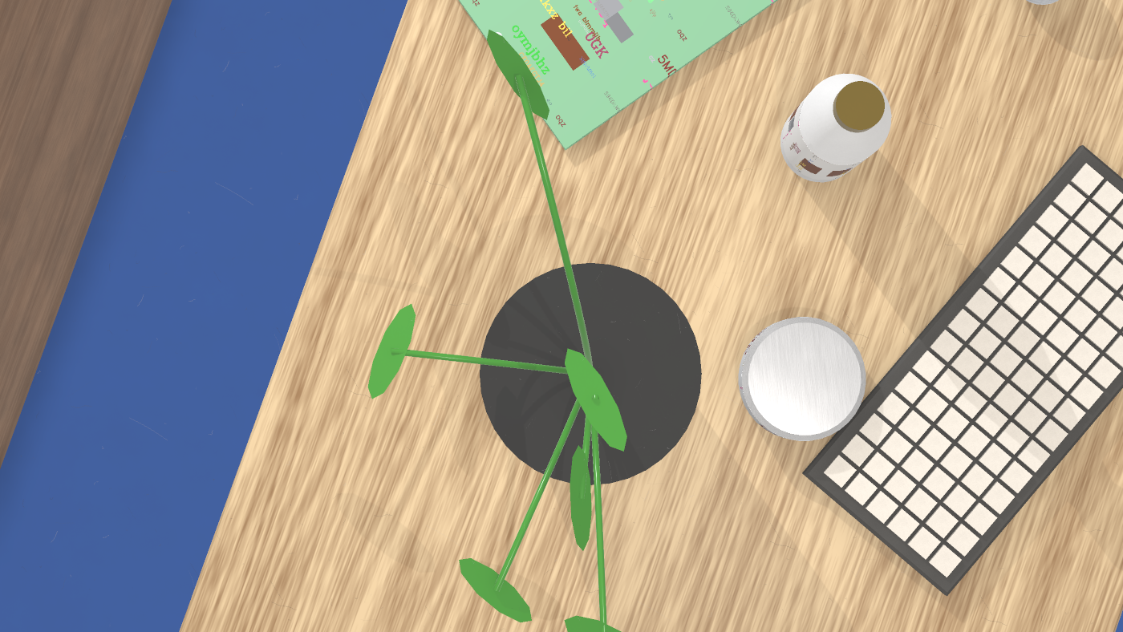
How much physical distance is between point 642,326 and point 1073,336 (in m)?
0.32

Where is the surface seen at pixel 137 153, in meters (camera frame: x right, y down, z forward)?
(-0.449, -0.172, 2.062)

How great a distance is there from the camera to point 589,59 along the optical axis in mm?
1362

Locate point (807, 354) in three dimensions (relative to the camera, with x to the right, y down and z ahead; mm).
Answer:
(168, 27, 1330)

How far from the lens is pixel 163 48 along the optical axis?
2.07 meters

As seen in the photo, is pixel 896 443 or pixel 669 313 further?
pixel 896 443

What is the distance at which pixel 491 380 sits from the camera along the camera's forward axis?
1237mm

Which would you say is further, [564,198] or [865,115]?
[564,198]

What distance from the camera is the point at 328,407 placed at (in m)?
1.36

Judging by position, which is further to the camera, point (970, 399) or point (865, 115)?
point (970, 399)

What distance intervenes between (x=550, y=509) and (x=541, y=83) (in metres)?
0.30

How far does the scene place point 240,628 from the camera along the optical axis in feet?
4.46

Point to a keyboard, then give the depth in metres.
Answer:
(992, 383), 1.347 metres

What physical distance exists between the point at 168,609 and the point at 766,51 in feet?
3.29

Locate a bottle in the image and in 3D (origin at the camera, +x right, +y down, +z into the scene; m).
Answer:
(836, 127), at (0.171, -0.117, 1.213)

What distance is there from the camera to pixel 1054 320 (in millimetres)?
1349

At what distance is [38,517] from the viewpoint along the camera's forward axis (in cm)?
204.8

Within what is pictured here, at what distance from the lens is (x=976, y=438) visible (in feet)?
4.42

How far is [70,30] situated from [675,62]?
665mm
